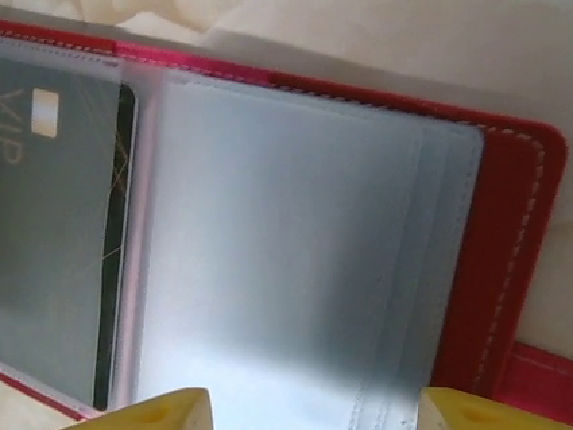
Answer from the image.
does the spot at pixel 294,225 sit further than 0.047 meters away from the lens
yes

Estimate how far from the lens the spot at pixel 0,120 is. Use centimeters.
about 14.2 centimeters

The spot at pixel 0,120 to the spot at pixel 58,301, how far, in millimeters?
about 50 millimeters

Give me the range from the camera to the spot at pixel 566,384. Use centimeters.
about 9.7 centimeters

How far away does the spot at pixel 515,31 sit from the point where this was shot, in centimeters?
about 9.1 centimeters

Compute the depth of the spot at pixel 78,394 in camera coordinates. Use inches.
about 5.8 inches

